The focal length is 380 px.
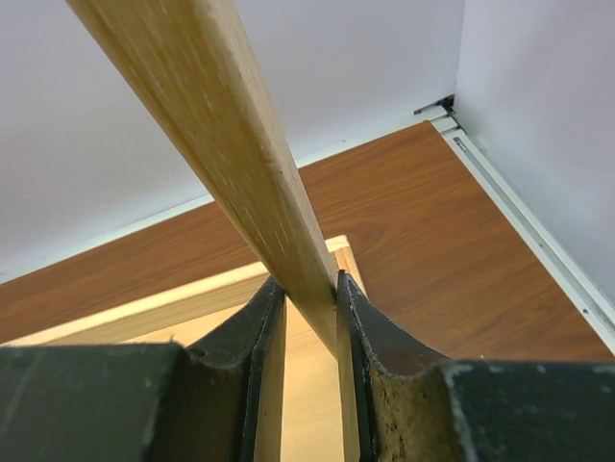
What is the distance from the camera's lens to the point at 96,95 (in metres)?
0.412

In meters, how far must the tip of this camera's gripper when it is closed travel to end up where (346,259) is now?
0.219

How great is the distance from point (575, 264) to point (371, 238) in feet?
0.701

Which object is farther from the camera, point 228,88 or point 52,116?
point 52,116

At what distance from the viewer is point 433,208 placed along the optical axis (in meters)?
0.440

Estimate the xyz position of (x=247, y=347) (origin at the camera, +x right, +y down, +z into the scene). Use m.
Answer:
(-0.014, 0.023, 0.077)

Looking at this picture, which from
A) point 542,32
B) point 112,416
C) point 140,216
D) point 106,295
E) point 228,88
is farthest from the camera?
point 140,216

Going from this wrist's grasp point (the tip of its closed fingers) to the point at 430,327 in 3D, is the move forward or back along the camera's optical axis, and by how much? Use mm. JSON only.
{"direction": "forward", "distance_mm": 216}

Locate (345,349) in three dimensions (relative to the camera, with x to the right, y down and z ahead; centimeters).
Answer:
(0.8, 2.9, 9.9)

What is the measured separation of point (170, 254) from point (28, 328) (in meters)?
0.200

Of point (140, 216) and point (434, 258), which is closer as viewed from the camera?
point (434, 258)

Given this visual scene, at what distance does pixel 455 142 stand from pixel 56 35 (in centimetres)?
46.8

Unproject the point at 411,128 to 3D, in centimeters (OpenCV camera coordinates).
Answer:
(13.3, -15.0, 52.1)

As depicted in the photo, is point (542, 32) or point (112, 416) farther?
point (542, 32)

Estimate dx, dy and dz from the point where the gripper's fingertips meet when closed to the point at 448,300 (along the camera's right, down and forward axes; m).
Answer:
(0.134, 0.046, 0.227)

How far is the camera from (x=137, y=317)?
0.379m

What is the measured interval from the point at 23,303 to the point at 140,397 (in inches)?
23.67

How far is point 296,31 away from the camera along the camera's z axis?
42.2cm

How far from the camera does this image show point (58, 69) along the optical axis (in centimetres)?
38.2

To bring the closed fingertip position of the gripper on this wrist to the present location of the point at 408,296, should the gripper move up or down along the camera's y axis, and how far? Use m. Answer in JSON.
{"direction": "down", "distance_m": 0.043}

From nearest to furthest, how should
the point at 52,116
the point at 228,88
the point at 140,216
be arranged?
the point at 228,88 → the point at 52,116 → the point at 140,216

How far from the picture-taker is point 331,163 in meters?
0.516

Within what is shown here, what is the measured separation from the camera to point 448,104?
0.567 m

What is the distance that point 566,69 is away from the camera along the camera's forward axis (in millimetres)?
337

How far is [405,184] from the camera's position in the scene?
1.537 feet

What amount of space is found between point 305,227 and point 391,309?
0.297 metres

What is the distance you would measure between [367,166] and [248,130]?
43.7 centimetres
